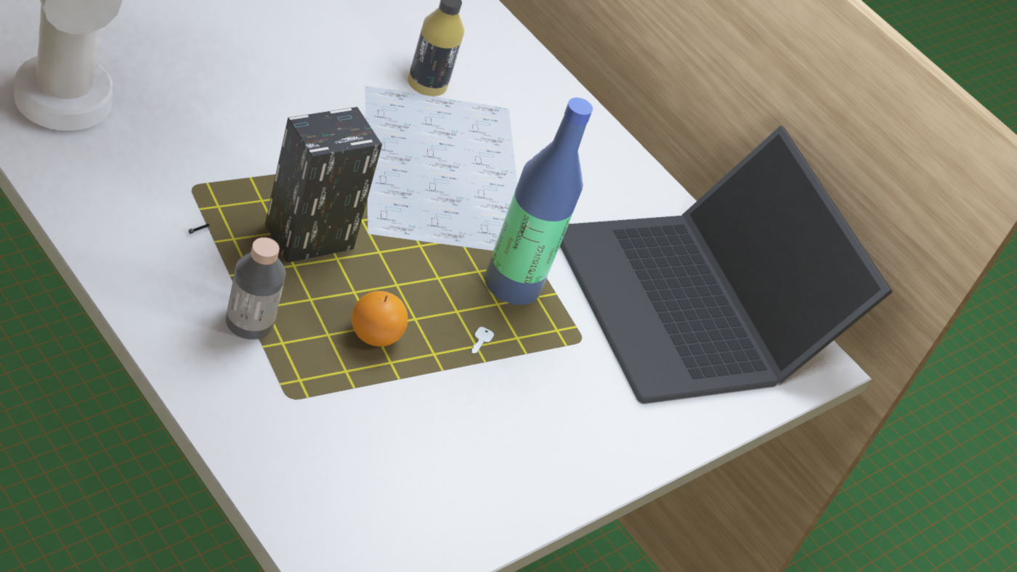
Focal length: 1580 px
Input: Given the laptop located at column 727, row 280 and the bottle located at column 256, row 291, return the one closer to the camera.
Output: bottle
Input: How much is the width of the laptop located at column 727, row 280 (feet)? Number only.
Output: 1
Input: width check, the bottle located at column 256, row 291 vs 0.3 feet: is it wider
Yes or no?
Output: No
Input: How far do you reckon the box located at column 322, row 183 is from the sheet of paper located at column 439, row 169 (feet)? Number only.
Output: 1
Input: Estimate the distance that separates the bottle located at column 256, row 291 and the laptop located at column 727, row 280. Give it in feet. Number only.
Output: 2
